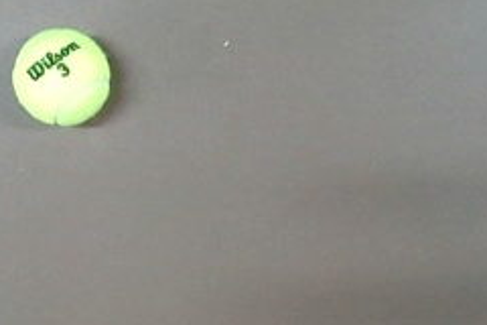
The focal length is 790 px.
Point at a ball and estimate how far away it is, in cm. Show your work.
Position in the image: (59, 74)
Edge pixels: (13, 77), (110, 77)
Size in pixels = 110 - 13 = 97 px
Actual size ~ 6.7 cm
Distance = focal length * actual size / size in pixels = 790 * 6.7 / 97 = 54.6 cm
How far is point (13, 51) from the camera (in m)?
0.594
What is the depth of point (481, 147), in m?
0.604
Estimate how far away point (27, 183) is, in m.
0.609
